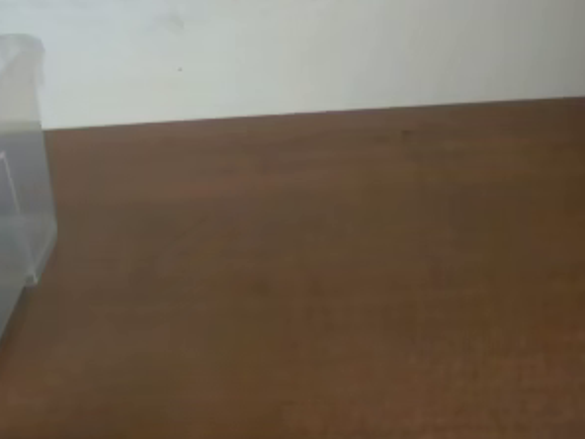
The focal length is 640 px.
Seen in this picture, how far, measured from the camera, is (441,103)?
615 mm

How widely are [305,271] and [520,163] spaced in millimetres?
220

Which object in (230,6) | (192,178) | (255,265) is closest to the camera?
(255,265)

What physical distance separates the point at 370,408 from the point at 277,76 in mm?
362

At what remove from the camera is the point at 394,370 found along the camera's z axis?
0.337 meters

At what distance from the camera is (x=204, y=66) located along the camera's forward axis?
1.934ft

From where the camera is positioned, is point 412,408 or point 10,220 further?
point 10,220

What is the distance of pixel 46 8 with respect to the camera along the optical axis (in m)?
0.556

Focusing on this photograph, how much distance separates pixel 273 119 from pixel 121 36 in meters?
0.160

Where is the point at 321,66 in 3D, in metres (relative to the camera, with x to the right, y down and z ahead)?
(0.026, -0.143, 0.592)

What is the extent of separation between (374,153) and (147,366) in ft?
0.920

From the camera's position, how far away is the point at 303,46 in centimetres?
58.2

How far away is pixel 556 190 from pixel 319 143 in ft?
0.644

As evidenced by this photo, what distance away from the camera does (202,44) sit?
0.578 metres

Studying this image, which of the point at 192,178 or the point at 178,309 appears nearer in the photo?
the point at 178,309

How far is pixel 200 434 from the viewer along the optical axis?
12.17 inches

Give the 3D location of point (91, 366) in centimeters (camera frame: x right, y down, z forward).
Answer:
(-10.9, 7.9, 34.8)

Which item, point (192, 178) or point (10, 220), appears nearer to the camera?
point (10, 220)

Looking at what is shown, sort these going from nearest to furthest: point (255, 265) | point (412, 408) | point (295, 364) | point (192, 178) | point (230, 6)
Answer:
point (412, 408), point (295, 364), point (255, 265), point (192, 178), point (230, 6)

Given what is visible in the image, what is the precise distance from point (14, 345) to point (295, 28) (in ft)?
1.178

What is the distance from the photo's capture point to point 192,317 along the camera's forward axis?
1.243ft

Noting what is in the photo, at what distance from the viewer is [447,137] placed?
1.846 feet

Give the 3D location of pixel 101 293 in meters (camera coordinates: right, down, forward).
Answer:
(-0.119, 0.046, 0.400)
